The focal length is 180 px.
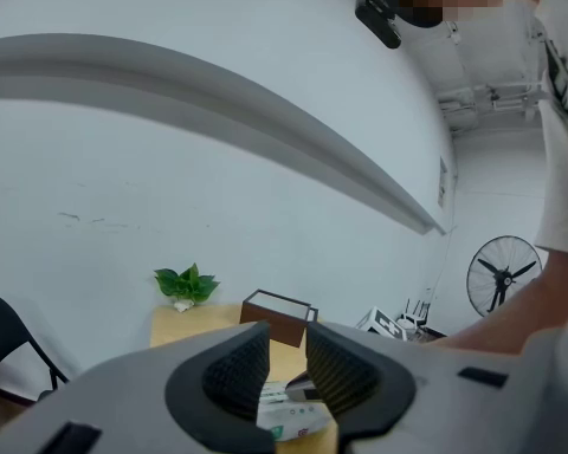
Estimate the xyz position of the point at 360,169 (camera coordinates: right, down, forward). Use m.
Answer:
(0.431, -0.329, 0.942)

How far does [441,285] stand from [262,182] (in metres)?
2.944

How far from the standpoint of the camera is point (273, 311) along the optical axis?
0.496m

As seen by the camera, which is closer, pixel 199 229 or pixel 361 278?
pixel 199 229

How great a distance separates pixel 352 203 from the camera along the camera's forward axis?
99.3 centimetres

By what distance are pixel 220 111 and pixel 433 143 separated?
208.8 centimetres

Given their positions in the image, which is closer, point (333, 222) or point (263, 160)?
point (263, 160)

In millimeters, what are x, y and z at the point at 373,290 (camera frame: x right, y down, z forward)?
(698, 494, 1255)

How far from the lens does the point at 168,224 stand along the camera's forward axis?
1.752 feet

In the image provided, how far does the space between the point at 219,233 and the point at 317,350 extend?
596 millimetres

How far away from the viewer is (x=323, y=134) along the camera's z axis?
27.14 inches

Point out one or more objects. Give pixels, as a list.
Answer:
- pack [291,417]

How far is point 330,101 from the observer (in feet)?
2.086

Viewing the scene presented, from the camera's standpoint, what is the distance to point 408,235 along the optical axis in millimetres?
1519

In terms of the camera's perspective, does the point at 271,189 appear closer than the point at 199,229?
No

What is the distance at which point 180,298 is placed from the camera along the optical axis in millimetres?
532

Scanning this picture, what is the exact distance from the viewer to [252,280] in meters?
0.714

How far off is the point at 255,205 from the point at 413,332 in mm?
1884
